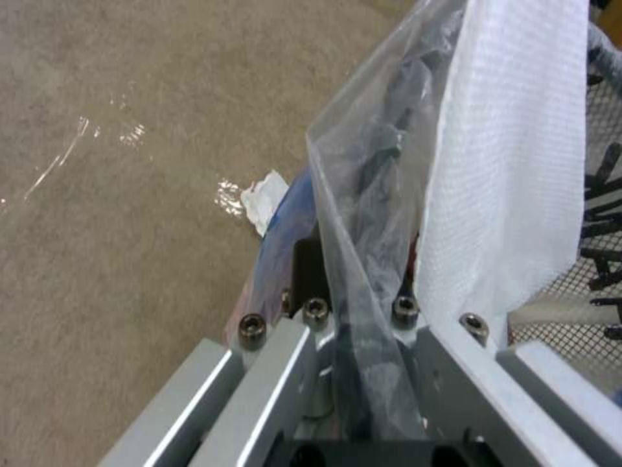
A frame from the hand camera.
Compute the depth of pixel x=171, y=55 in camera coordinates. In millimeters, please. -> Roughly 608 mm
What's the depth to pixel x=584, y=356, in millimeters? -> Roughly 177 mm
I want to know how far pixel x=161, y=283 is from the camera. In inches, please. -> Roughly 17.4 in
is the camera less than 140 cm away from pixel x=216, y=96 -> Yep
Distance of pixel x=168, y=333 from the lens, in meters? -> Roughly 0.421 m
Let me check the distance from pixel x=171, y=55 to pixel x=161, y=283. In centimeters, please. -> Roughly 35.6 cm
